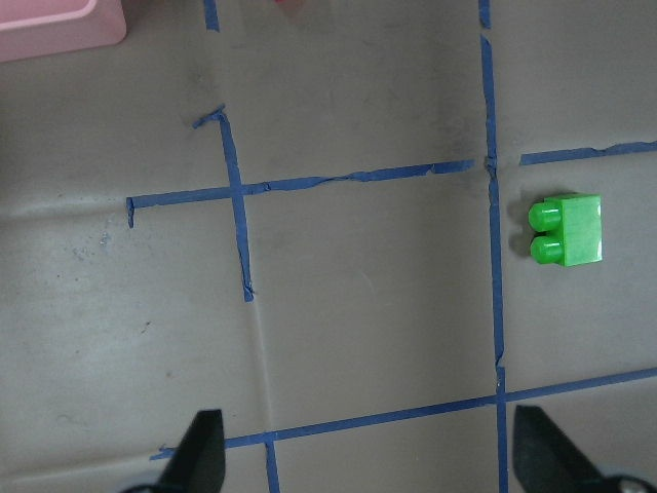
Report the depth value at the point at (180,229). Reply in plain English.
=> About 422 millimetres.
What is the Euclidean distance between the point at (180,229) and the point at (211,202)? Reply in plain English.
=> 37 millimetres or so.
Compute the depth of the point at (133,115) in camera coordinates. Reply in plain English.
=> About 401 millimetres from the camera.
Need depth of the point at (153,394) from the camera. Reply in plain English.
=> 444 millimetres or so.
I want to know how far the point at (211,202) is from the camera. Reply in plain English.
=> Estimated at 421 millimetres.
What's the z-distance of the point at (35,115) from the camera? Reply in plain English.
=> Around 391 millimetres.
